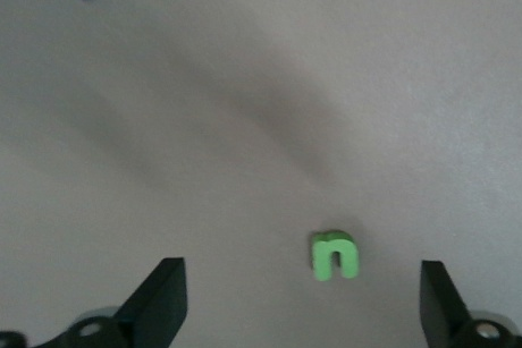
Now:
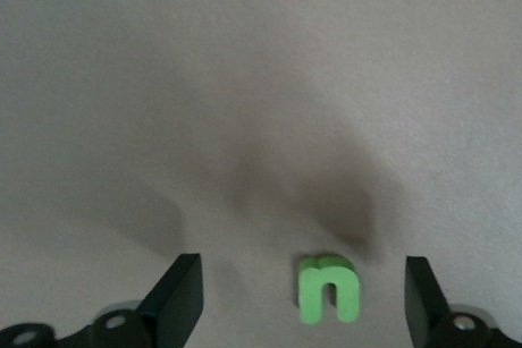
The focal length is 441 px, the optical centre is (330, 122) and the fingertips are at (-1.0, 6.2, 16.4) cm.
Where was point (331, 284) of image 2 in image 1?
[336, 252]
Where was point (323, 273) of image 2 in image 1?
[330, 244]
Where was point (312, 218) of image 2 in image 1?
[319, 202]
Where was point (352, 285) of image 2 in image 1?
[352, 252]
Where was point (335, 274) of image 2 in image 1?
[339, 245]
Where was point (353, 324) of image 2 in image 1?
[354, 280]
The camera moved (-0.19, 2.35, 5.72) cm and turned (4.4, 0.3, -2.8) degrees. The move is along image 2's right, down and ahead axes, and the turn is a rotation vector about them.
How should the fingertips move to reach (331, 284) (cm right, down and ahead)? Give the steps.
Same point in image 1: (336, 252)
Lens distortion: small
Corrected for the turn = (336, 252) rotated by (-4.4, -0.3, 2.8) degrees = (326, 290)
Parallax in y = 290 − 284 = 6 px, too small to triangulate
Depth by eye ≈ 17.4 cm
Right of the camera = (x − centre x) × depth ÷ focal length = (331 − 330) × 17.4 ÷ 441 = 0.0 cm
Down from the camera = (y − centre y) × depth ÷ focal length = (284 − 122) × 17.4 ÷ 441 = 6.4 cm
From the fingertips = (right, down, depth) − fingertips = (0.0, 6.4, 17.4) − (-1.0, 6.2, 16.4) = (1.0, 0.2, 1.0) cm
Would closing now pinch that exact spot? maybe
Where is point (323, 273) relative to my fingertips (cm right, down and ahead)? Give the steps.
Same point in image 1: (330, 244)
Lens distortion: small
Corrected for the turn = (330, 244) rotated by (-4.4, -0.3, 2.8) degrees = (321, 281)
Parallax in y = 281 − 273 = 8 px, too small to triangulate
Depth by eye ≈ 16.5 cm
Right of the camera = (x − centre x) × depth ÷ focal length = (323 − 330) × 16.5 ÷ 441 = -0.3 cm
Down from the camera = (y − centre y) × depth ÷ focal length = (273 − 122) × 16.5 ÷ 441 = 5.6 cm
From the fingertips = (right, down, depth) − fingertips = (-0.3, 5.6, 16.5) − (-1.0, 6.2, 16.4) = (0.7, -0.6, 0.1) cm
Would closing now pinch that exact spot? yes
